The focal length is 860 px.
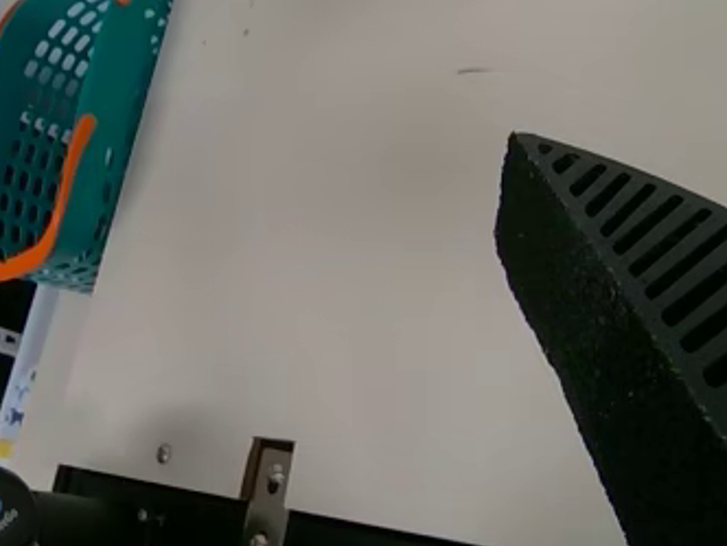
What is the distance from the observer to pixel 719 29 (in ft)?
1.51

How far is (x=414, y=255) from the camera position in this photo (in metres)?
0.54

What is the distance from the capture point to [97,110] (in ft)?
2.48

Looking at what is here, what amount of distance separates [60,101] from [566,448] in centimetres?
77.3

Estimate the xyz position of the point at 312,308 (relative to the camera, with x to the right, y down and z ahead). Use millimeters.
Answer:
(-35, 23, 582)

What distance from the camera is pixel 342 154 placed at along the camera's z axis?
23.98 inches

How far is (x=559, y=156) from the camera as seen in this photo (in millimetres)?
109

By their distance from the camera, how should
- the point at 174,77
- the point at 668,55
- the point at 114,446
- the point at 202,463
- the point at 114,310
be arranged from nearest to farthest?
the point at 668,55 < the point at 202,463 < the point at 114,446 < the point at 114,310 < the point at 174,77

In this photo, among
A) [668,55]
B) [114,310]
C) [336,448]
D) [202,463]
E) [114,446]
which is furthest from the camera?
[114,310]

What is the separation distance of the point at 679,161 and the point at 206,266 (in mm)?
357

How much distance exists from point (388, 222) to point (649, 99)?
0.575ft

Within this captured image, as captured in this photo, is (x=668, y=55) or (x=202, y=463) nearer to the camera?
(x=668, y=55)

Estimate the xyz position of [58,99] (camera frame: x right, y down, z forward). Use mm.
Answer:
(-369, -207, 991)

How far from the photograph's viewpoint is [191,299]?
66.4 centimetres

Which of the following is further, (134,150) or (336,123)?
(134,150)

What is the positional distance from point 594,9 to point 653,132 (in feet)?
0.31

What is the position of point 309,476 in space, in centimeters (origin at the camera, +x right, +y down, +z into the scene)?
(-3.4, 12.3, 53.9)

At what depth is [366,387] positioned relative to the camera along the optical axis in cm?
53.3

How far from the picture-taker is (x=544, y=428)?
457mm

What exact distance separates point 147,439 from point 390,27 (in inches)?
13.93

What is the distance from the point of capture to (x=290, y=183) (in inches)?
24.95

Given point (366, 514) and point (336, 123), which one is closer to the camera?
point (366, 514)

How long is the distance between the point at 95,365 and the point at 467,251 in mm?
360
